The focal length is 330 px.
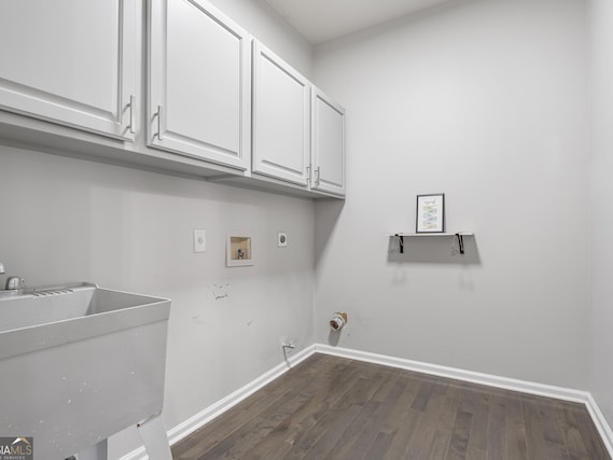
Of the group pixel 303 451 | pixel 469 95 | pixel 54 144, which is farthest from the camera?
pixel 469 95

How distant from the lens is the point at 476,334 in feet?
7.80

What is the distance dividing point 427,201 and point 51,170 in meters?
2.28

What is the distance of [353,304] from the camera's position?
285cm

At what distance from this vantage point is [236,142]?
1.71 metres

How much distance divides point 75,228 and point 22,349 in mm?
726

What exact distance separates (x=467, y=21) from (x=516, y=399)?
8.74ft

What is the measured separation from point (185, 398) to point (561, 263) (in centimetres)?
242

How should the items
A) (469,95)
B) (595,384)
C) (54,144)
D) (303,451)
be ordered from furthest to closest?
(469,95) > (595,384) > (303,451) > (54,144)

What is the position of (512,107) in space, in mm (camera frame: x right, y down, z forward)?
(1423, -849, 2268)

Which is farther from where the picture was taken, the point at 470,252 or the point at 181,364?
the point at 470,252

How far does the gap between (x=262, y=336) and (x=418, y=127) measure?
1.99 meters

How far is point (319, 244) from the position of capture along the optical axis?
3028 mm

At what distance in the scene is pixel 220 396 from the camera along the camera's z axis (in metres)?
1.98

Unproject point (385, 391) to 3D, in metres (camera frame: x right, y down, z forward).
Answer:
(0.53, 1.09, 2.23)

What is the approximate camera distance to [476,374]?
2361 mm

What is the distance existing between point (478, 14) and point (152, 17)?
228cm

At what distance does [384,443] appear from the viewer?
1.68 metres

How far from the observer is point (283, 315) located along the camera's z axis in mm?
2603

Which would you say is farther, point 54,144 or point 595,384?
point 595,384

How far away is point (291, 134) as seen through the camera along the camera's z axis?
217cm

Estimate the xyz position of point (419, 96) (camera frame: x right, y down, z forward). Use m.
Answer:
(0.89, -1.05, 2.59)

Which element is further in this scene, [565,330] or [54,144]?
[565,330]
